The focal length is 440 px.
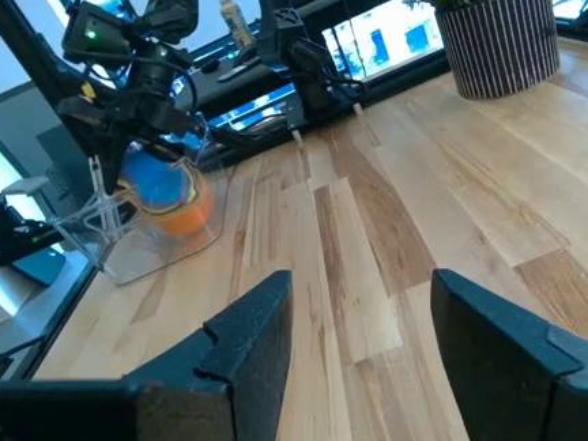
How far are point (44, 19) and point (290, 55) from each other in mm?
3292

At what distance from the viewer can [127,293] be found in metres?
0.526

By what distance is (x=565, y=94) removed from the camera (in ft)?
1.528

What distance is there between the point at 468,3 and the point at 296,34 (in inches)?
10.77

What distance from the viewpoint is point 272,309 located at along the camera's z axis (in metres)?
0.082

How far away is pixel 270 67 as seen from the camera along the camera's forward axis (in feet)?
2.284

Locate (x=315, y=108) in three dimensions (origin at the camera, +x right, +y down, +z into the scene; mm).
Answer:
(36, -185, 726)

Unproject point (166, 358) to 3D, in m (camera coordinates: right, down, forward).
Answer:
(-0.018, 0.020, 0.066)

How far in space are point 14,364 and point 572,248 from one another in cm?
52.2

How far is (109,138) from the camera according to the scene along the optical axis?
54.2 centimetres

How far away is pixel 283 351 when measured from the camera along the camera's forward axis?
9.2 cm

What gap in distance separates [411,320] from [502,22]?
1.230ft

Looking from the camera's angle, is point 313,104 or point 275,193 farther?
point 313,104

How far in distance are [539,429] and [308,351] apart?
0.268m

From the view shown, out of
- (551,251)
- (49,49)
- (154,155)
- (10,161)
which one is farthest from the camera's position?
(10,161)

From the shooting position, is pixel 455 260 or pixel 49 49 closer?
pixel 455 260

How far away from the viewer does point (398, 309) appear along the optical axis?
12.38 inches

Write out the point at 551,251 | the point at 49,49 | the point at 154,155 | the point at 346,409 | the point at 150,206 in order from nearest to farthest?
the point at 346,409
the point at 551,251
the point at 150,206
the point at 154,155
the point at 49,49

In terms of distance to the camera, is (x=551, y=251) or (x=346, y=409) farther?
(x=551, y=251)

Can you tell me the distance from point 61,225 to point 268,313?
1.666 ft

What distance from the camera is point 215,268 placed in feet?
1.588

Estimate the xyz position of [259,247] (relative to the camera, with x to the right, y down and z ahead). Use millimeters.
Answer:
(-36, 28, 482)

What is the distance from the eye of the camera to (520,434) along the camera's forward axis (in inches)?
2.59
